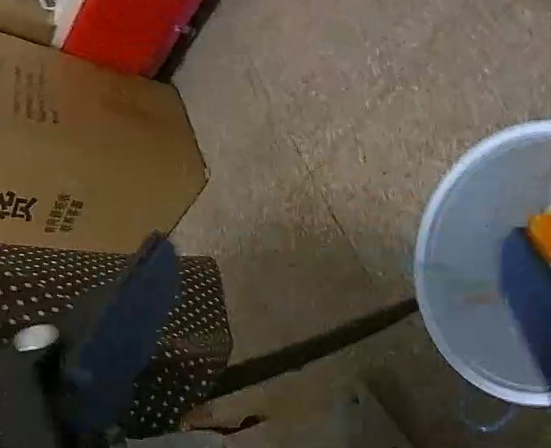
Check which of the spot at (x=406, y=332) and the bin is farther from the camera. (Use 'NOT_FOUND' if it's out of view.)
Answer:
the spot at (x=406, y=332)
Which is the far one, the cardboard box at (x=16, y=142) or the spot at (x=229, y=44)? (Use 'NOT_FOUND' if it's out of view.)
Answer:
the spot at (x=229, y=44)
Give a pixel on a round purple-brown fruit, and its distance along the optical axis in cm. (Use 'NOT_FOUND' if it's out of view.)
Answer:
NOT_FOUND
